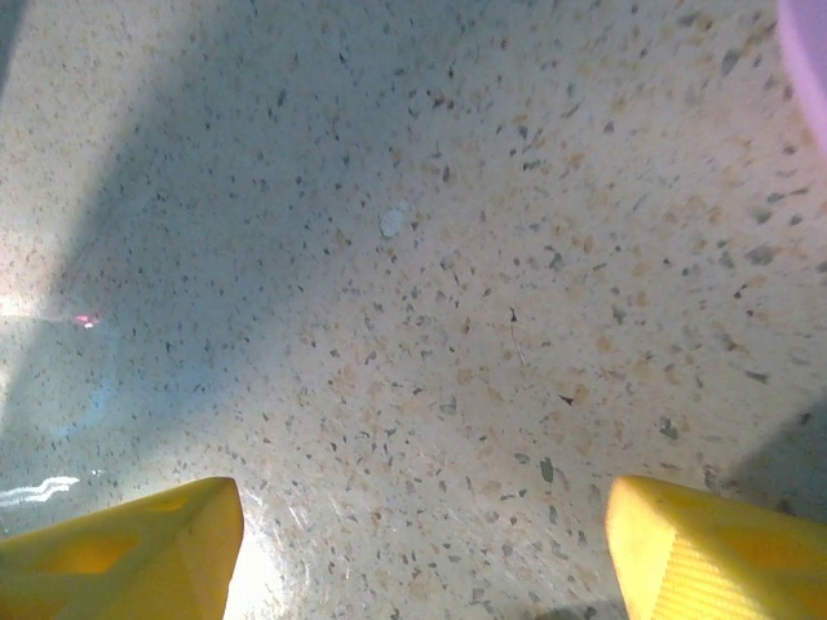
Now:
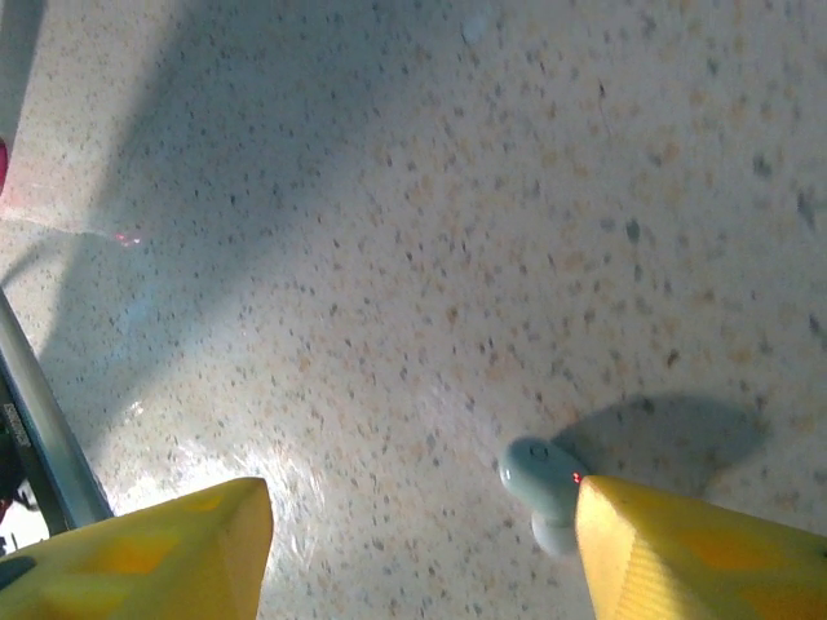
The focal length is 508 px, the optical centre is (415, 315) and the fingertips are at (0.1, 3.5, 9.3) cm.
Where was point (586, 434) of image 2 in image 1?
out of view
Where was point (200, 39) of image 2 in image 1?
[138, 176]
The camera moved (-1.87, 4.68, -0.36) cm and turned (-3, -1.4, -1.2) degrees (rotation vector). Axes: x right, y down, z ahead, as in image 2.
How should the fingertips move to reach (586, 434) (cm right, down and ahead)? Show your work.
Same point in image 1: out of view, so can't triangulate
Depth by eye ≈ 12.1 cm
Right of the camera = (x − centre x) × depth ÷ focal length = (586 − 415) × 12.1 ÷ 508 = 4.1 cm
Down from the camera = (y − centre y) × depth ÷ focal length = (434 − 315) × 12.1 ÷ 508 = 2.8 cm
Offset = (right, down, depth) − fingertips = (4.1, 2.8, 12.1) − (0.1, 3.5, 9.3) = (4.0, -0.7, 2.8) cm
Between the fingers? no
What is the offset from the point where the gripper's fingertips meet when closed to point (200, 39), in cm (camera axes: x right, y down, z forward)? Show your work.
Same point in image 1: (138, 176)
Lens distortion: small
Without the rotation = (138, 176) rotated by (3, 1.4, 1.2) degrees = (153, 143)
Disparity in y = 143 − 39 = 104 px
Pixels from centre = 143 − 315 = -172 px
Depth = (focal length × move down − pixels from centre × move ahead) ÷ disparity = (508 × 4.68 − (-172) × (-0.36)) ÷ 104 = (2377.44 − 61.92) ÷ 104 = 2315.52 ÷ 104 = 22.3 cm
Right of the camera ≈ -9.5 cm
Down from the camera ≈ -12.3 cm
Offset = (right, down, depth) − fingertips = (-9.5, -12.3, 22.3) − (0.1, 3.5, 9.3) = (-9.6, -15.8, 13.0) cm
Between the fingers? no
